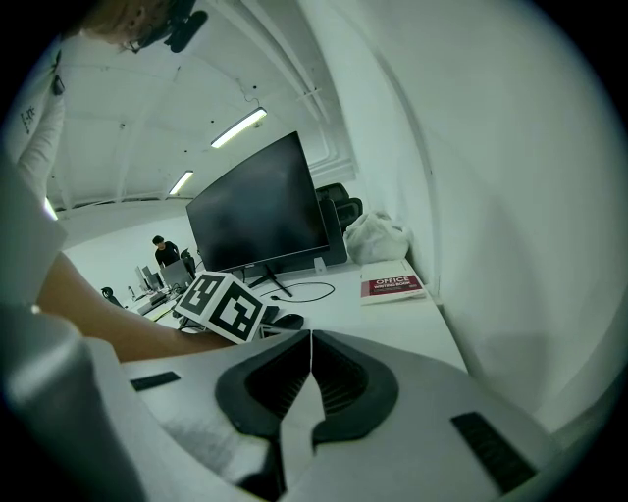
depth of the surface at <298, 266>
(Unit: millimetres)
599 mm
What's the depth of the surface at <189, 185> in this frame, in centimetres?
330.1 cm
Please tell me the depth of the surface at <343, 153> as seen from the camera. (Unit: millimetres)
2616 mm
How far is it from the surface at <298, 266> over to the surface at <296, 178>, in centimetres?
33.7 cm
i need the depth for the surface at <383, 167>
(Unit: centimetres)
58.4 cm
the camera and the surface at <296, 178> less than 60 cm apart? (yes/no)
Yes
